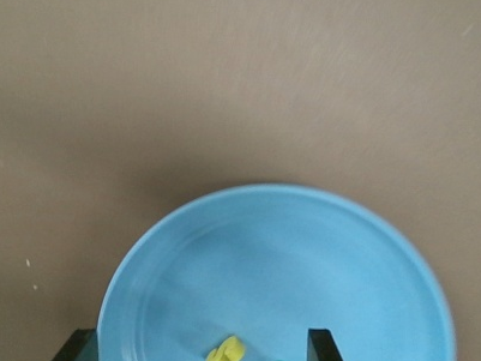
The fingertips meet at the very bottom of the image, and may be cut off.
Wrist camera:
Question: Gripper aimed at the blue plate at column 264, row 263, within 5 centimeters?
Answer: Yes

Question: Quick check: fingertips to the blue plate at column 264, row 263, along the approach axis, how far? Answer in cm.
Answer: Still 10.5 centimeters.

